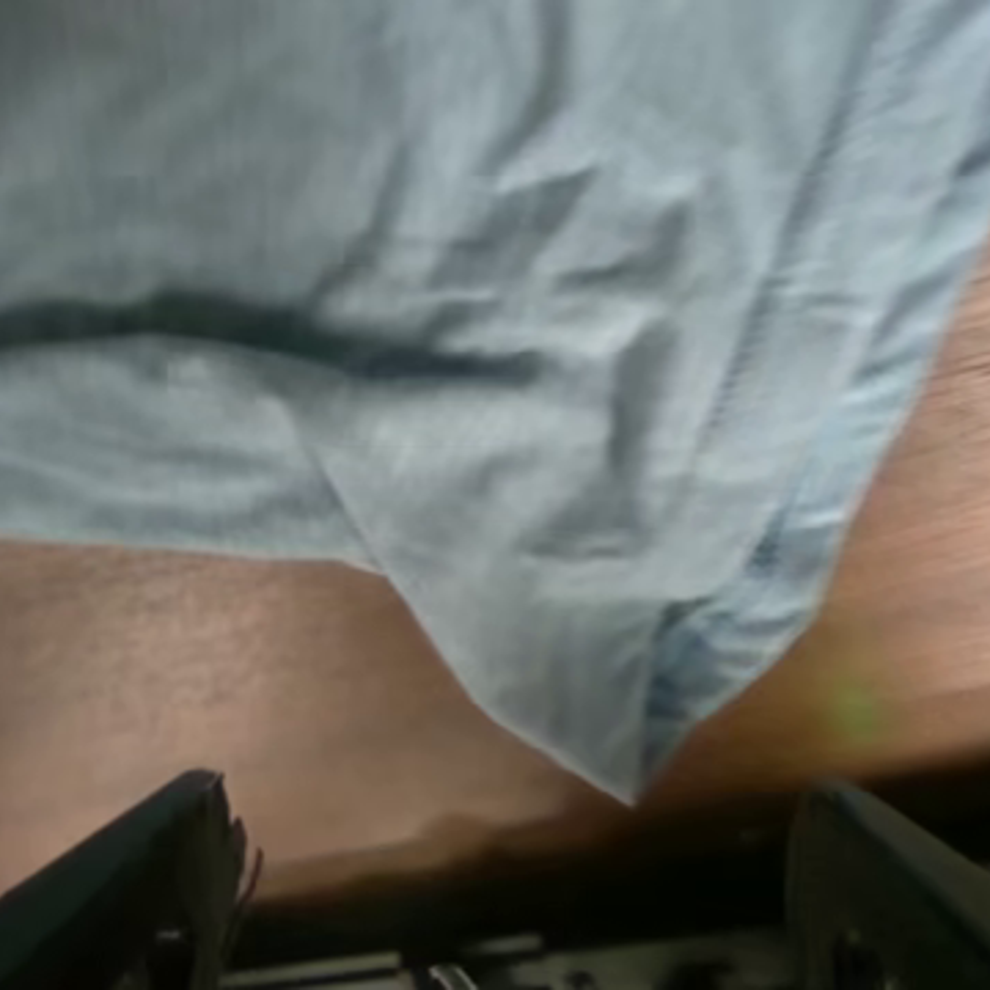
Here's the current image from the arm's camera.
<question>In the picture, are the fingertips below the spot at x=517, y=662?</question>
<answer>yes</answer>
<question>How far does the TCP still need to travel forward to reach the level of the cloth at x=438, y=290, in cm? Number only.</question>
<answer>9.7</answer>
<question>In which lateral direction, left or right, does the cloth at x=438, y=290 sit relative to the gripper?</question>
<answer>left</answer>
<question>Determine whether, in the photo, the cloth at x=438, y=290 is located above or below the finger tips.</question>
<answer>above</answer>
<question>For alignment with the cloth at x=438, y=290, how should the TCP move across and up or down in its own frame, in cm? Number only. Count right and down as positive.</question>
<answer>[-1.4, -3.6]</answer>
